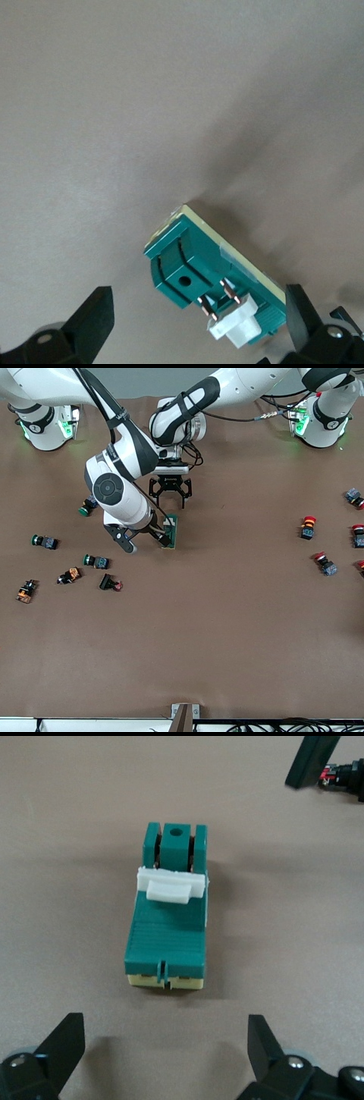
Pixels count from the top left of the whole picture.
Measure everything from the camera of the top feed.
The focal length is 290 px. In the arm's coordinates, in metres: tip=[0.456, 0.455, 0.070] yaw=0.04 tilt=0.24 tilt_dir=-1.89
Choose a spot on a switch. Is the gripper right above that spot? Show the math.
Switch: at (202, 274)
Where the gripper would land: (208, 249)
Error right in the image ≈ -0.002 m
Error up in the image ≈ -0.012 m
Image right, in the arm's axes = (cos(yaw), sin(yaw)) = (cos(0.04), sin(0.04)) = (0.999, 0.040)
Image up, in the arm's axes = (-sin(yaw), cos(yaw)) = (-0.040, 0.999)
Move = error right × image right + error up × image up = -0.002 × (0.999, 0.040) + (-0.012) × (-0.040, 0.999) = (-0.002, -0.012) m
Target = tip + move = (0.456, 0.455) + (-0.002, -0.012) = (0.454, 0.443) m
Length of the move = √((-0.002)² + (-0.012)²) = 0.012 m
Lined up (within 0.02 m)? 0.012 < 0.02, so yes
